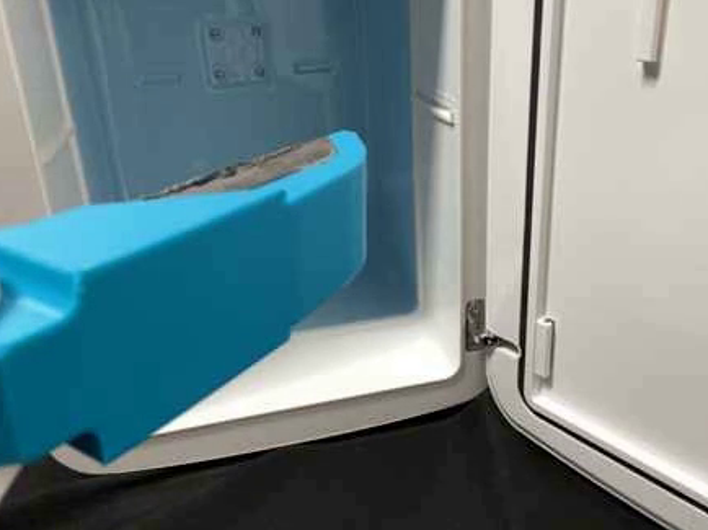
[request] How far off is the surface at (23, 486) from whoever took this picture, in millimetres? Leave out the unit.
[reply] 422
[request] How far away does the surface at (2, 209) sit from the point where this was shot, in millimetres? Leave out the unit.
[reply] 343
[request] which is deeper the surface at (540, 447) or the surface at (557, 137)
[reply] surface at (540, 447)
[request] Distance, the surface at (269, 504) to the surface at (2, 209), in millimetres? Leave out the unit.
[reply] 201
